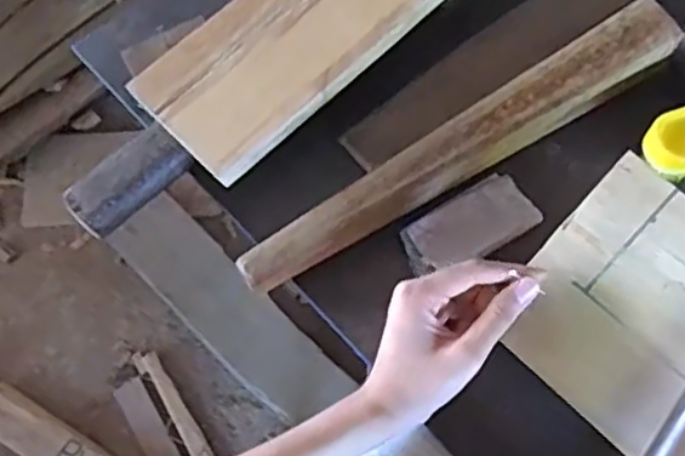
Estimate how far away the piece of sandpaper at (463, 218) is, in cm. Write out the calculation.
Opposite edges: (409, 266), (526, 196)
Physical size ≈ 9.8 cm
Size in pixels = √((526 − 409)² + (266 − 196)²) = 136 px
Focal length ≈ 750 px
Depth = focal length × physical size ÷ size in pixels = 750 × 9.8 ÷ 136 = 54.0 cm
